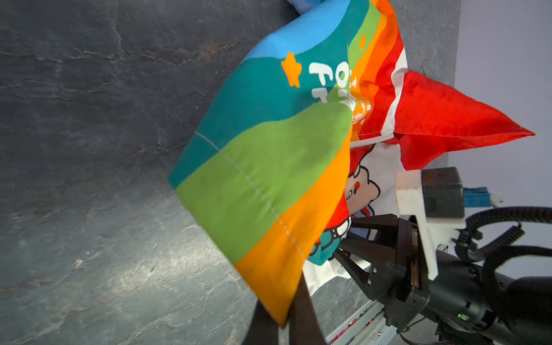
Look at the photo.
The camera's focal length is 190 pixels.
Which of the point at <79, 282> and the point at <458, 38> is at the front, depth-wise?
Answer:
point at <79, 282>
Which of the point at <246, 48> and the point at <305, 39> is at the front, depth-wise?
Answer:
point at <305, 39>
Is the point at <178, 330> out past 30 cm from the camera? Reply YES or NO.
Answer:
NO.
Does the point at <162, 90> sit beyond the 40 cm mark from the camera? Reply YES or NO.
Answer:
NO.
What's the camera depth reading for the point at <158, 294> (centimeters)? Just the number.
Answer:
15.7
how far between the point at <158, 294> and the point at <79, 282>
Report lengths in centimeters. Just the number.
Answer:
5.1
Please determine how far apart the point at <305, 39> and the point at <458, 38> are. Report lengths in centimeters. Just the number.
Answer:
69.9
